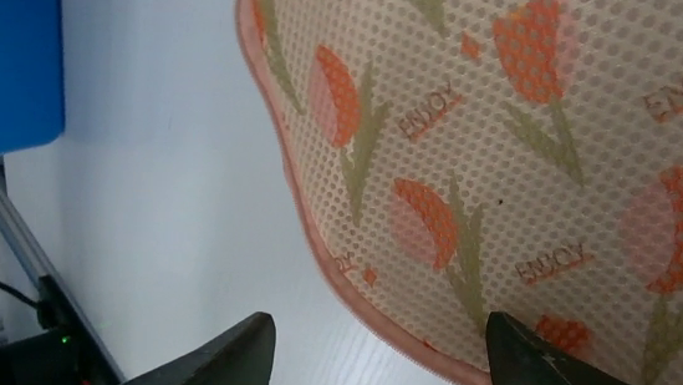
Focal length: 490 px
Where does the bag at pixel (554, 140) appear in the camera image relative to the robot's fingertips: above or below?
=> The bag at pixel (554, 140) appears above the robot's fingertips in the camera image.
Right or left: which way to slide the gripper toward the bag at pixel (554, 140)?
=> To reach the bag at pixel (554, 140), the hand has to go right.
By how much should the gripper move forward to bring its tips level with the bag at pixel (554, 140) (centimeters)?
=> The remaining forward travel before the fingers are even with the bag at pixel (554, 140) is 2.3cm.
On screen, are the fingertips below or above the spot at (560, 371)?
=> The fingertips appear above the spot at (560, 371) in the photo.
